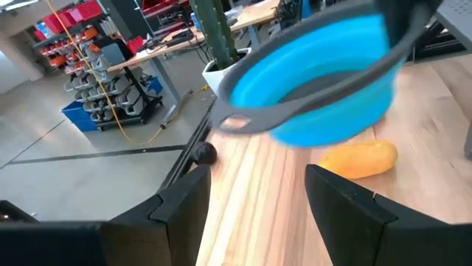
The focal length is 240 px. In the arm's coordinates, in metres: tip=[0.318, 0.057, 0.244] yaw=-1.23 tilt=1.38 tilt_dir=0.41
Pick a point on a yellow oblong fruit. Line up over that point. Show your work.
Yellow oblong fruit: at (359, 159)
Where the gripper would land: below the image
Gap right in the image ≈ 0.112 m
Gap up in the image ≈ 0.200 m
Image right, in the arm's axes = (cos(yaw), sin(yaw)) = (cos(-1.23), sin(-1.23)) = (0.334, -0.942)
Image up, in the arm's axes = (-sin(yaw), cos(yaw)) = (0.942, 0.334)
Move = gap right × image right + gap up × image up = 0.112 × (0.334, -0.942) + 0.200 × (0.942, 0.334) = (0.226, -0.039) m
Goal = tip + move = (0.318, 0.057) + (0.226, -0.039) = (0.544, 0.018) m
Distance to move = √(0.226² + (-0.039)²) = 0.229 m
Already lined up (within 0.02 m)? 0.229 ≥ 0.02, so no
